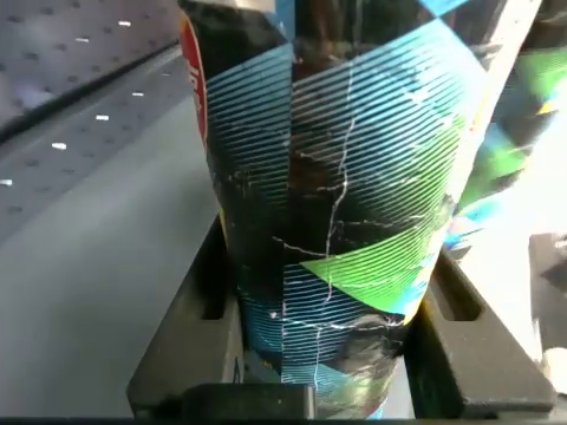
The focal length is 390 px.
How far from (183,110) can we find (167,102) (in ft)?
0.076

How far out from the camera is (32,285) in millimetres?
257

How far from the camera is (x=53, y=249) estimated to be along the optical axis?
27.9 cm

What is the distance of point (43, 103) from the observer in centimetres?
29.3

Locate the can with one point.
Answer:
[347,177]

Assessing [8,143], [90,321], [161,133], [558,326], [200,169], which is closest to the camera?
[90,321]

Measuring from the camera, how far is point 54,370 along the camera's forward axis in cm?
21.7

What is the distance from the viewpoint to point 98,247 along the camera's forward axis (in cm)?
28.6

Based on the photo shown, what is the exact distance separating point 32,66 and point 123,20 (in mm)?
107

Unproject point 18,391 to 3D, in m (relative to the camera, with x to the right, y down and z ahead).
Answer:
(-0.141, 0.095, 0.208)

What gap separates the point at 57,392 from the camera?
0.682ft

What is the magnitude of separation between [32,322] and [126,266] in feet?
0.209

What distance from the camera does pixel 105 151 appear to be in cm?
35.4

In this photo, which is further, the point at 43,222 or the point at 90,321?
the point at 43,222

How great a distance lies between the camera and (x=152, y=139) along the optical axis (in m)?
0.401

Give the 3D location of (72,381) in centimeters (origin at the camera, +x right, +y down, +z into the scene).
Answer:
(-11.5, 9.3, 21.3)

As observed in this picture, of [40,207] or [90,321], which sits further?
[40,207]

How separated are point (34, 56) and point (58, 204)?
0.359 ft
